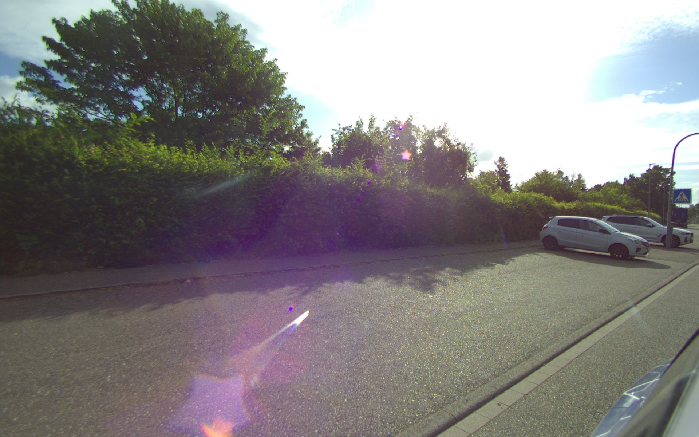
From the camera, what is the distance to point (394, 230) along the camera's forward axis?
12.2 meters

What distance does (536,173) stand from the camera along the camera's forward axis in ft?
112

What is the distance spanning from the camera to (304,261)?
871 centimetres

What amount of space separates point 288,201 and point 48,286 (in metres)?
5.32

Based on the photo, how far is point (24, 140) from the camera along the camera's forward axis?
6367 mm

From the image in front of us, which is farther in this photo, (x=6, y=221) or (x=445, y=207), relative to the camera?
(x=445, y=207)

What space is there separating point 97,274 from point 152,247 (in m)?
1.37

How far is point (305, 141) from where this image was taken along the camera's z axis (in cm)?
1865

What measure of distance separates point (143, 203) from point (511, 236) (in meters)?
15.9

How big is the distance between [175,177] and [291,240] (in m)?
3.24

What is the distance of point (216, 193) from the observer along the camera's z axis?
27.8 feet

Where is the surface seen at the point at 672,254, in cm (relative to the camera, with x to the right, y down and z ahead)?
(1421, 169, 1565)

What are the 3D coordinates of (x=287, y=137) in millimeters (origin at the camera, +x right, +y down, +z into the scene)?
(-3019, -3880, 18963)

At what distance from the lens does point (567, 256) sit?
1301 centimetres

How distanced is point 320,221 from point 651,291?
308 inches

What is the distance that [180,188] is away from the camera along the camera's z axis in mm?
7901

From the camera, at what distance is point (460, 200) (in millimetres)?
15073

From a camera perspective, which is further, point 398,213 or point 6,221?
point 398,213

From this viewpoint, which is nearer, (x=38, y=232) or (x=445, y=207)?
(x=38, y=232)

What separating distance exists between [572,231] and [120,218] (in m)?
16.1

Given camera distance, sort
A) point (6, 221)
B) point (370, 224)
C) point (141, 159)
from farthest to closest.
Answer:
point (370, 224)
point (141, 159)
point (6, 221)

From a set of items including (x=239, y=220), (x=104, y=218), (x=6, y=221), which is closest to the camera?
(x=6, y=221)

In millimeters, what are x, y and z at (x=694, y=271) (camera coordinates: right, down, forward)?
(10816, 1698, 11197)
